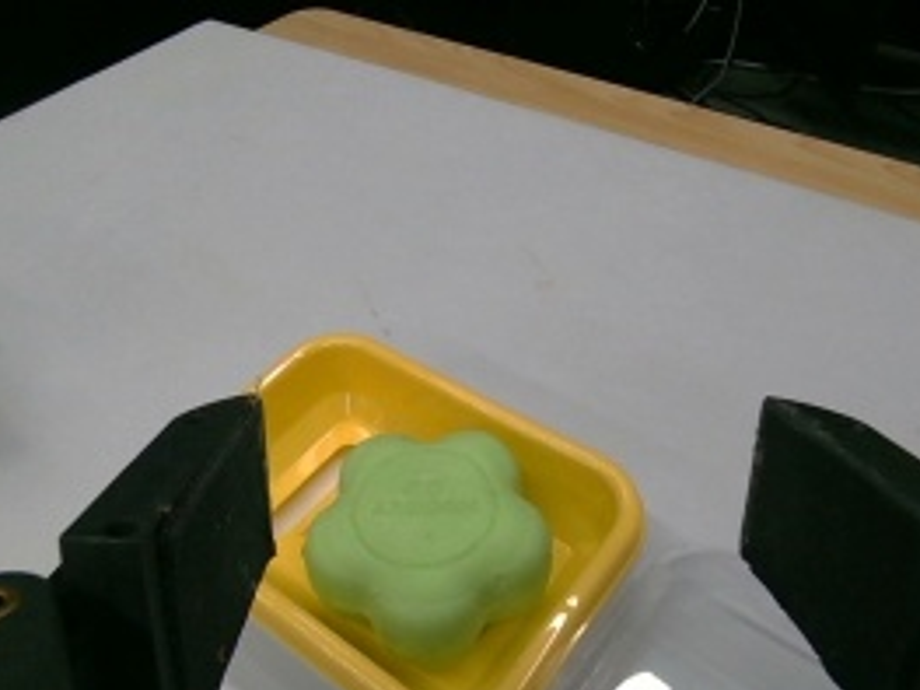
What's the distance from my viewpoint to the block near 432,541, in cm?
Depth: 19.1 centimeters.
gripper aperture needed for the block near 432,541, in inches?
Maybe 2.4 inches.
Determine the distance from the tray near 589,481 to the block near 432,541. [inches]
approx 2.1 inches
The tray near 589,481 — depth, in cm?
Approximately 21.6 centimeters.
